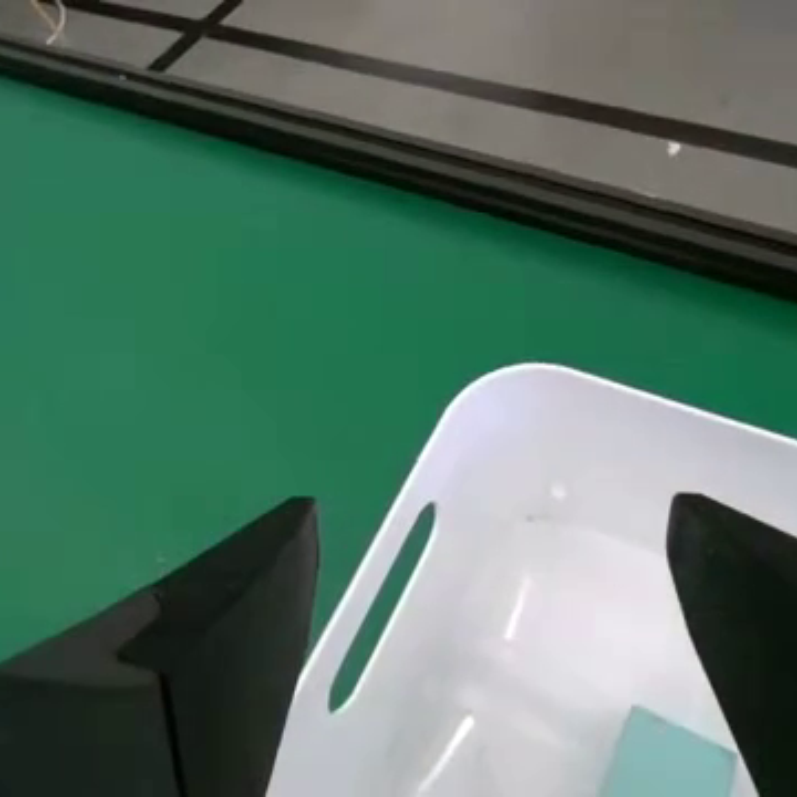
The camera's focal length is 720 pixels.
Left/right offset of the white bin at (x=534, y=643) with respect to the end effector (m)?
0.025m to the right

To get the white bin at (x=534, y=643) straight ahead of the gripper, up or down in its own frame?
down

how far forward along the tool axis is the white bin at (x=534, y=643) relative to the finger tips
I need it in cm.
8.5cm

